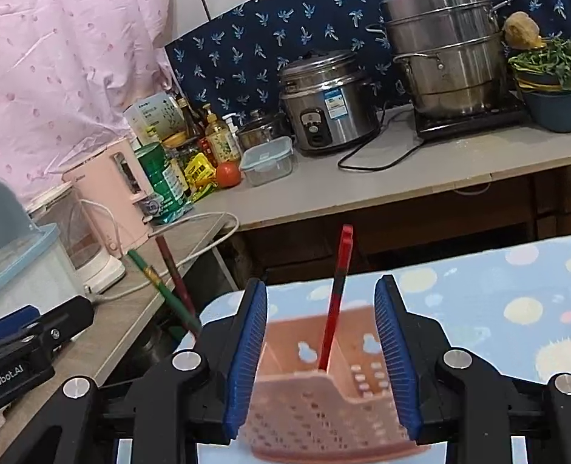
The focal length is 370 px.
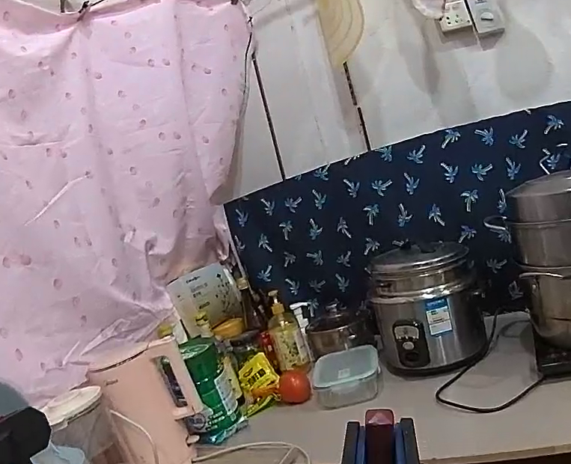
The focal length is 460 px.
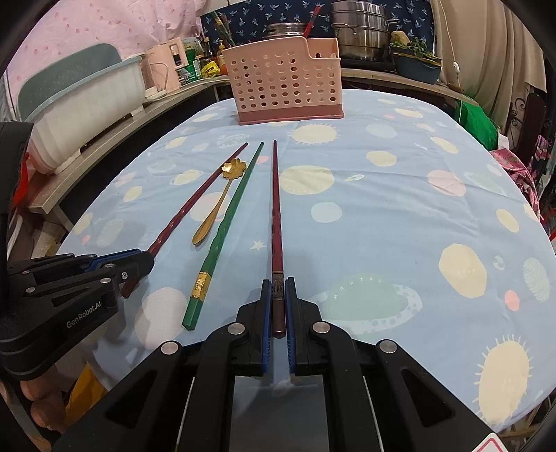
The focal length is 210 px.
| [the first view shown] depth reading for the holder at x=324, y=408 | 26.6 cm |
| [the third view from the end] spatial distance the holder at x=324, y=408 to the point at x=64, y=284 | 48.3 cm |
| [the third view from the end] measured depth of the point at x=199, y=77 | 131.3 cm |
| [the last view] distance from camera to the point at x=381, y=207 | 16.3 cm |
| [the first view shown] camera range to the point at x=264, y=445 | 33.1 cm |
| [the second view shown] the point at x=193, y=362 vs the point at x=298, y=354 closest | the point at x=193, y=362 |
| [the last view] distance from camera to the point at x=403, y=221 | 15.0 cm |
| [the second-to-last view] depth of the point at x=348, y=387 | 91.2 cm |
